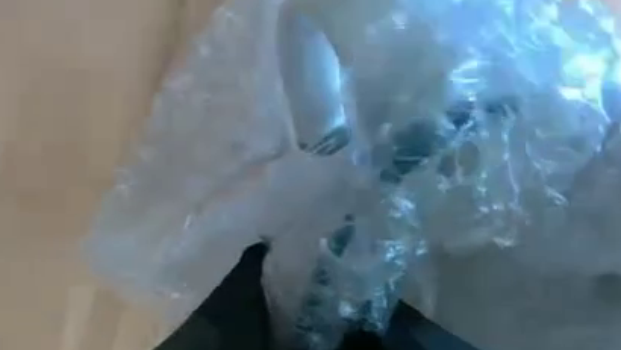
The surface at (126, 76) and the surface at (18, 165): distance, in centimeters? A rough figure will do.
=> 6 centimetres
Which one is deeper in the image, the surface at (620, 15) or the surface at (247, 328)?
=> the surface at (620, 15)
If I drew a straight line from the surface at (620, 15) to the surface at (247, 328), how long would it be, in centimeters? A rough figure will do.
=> 26 centimetres
